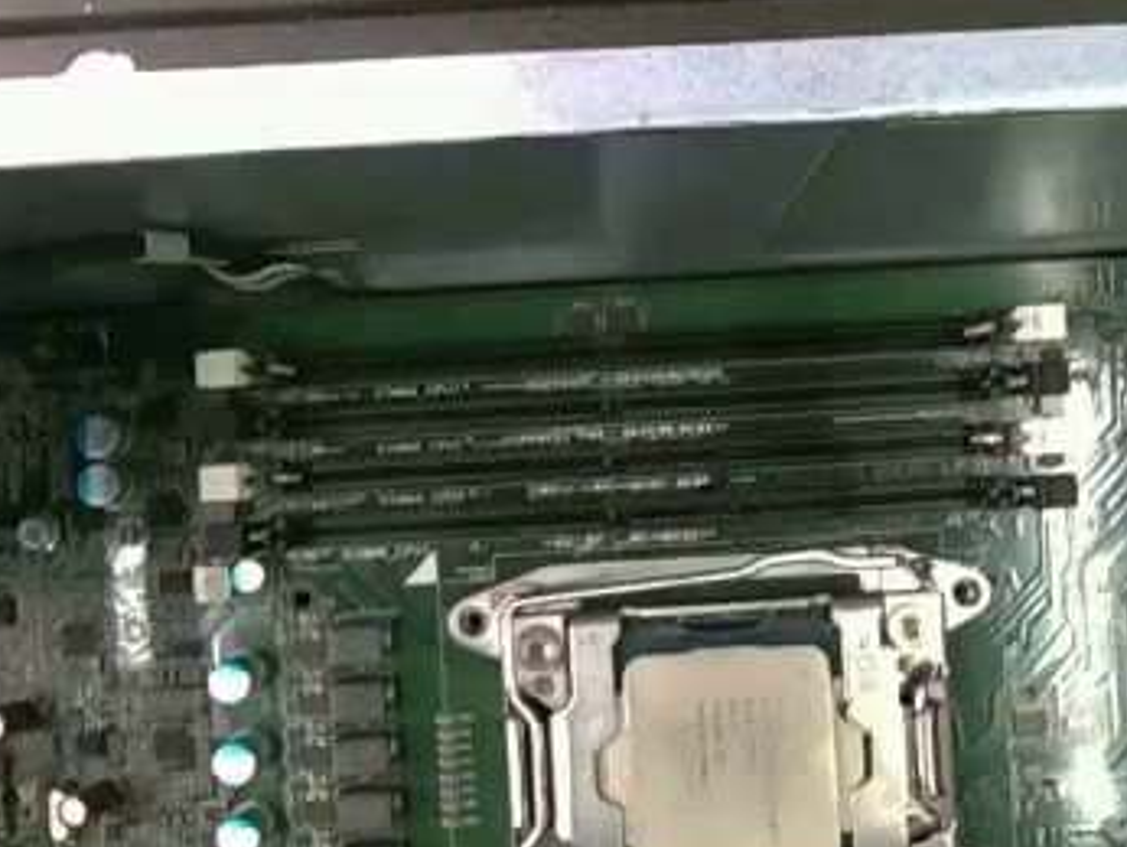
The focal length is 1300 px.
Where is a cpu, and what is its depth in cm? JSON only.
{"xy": [724, 747], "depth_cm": 24.9}
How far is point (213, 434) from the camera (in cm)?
25.7
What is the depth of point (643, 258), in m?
0.23
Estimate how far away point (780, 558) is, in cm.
25.6
